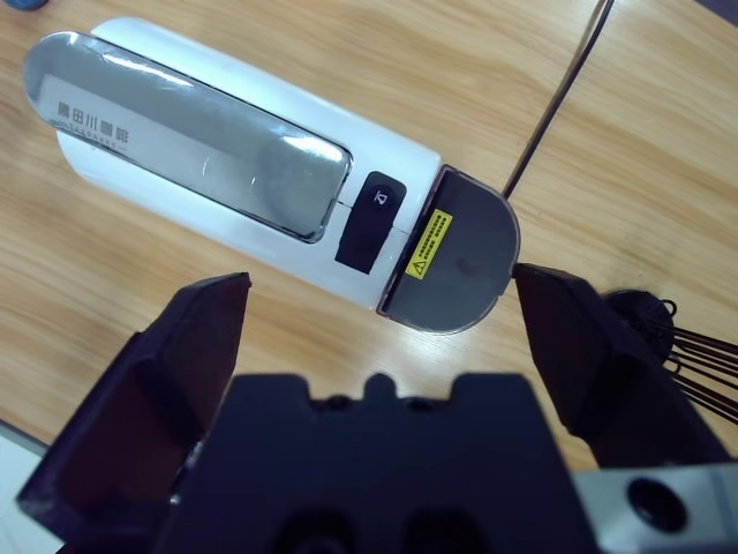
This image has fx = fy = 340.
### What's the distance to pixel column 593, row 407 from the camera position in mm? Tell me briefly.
Close to 85 millimetres.

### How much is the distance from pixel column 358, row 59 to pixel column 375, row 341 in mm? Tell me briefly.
It's about 311 millimetres.

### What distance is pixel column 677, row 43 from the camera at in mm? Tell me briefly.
I'd say 351 millimetres.

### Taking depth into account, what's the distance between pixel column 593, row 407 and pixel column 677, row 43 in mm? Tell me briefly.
I'd say 480 millimetres.

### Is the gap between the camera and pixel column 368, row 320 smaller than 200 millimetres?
No

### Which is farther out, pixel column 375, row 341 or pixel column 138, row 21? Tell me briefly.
Pixel column 375, row 341, by depth.

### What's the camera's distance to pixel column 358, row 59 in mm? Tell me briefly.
That's 367 millimetres.

